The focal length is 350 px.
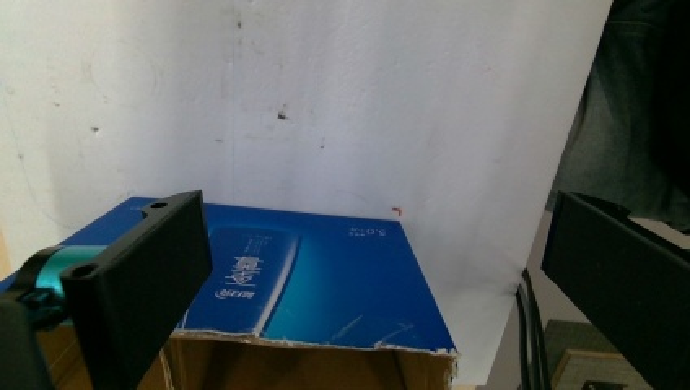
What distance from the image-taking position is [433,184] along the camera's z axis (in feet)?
1.046

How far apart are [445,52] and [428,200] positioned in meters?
0.127

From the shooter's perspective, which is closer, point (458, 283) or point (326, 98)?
point (326, 98)

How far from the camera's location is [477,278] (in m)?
0.355

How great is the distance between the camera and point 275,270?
0.227m

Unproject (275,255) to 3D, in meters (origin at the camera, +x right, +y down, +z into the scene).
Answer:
(-0.047, 0.043, 0.243)

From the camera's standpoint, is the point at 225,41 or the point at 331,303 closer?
the point at 331,303

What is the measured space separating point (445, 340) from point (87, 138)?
309 millimetres

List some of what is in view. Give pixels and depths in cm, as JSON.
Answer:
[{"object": "blue-printed cardboard box", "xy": [326, 285], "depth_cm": 21.9}]

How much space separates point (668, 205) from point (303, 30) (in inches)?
17.92

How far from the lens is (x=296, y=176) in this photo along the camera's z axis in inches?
12.12

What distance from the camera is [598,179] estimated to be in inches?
15.57

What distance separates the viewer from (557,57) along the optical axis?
29.1 cm

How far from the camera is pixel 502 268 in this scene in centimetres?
35.3

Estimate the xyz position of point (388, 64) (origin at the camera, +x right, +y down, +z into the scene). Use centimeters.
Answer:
(3.6, -10.5, 28.3)

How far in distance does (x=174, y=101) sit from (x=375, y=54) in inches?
6.49

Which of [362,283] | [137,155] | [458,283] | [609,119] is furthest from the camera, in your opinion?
[609,119]

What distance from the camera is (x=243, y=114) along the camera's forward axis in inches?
11.35
